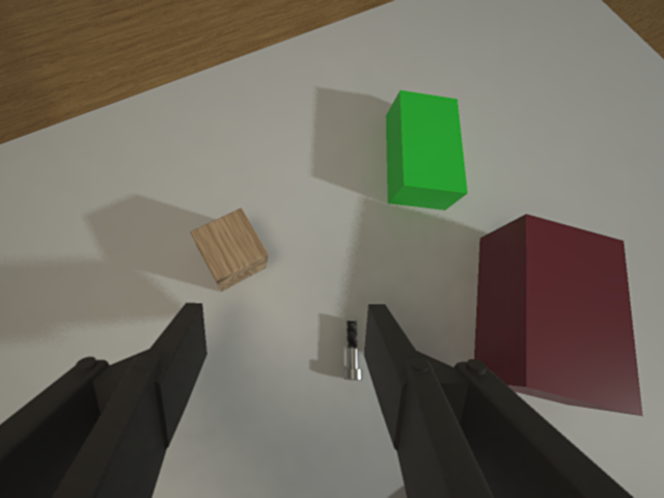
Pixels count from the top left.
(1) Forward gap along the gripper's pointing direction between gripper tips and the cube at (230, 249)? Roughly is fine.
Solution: about 30 millimetres
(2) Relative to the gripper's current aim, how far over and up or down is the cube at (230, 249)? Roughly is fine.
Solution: 25 millimetres left, 23 millimetres up
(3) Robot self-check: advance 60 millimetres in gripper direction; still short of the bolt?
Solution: no
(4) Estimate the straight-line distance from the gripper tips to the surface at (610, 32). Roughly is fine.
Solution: about 365 millimetres
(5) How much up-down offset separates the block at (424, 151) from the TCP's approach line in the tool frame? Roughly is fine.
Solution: 63 millimetres up
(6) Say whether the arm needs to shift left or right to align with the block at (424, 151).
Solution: right
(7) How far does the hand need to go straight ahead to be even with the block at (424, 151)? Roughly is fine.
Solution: about 80 millimetres
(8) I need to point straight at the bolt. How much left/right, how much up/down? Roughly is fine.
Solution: 31 millimetres right, 28 millimetres down
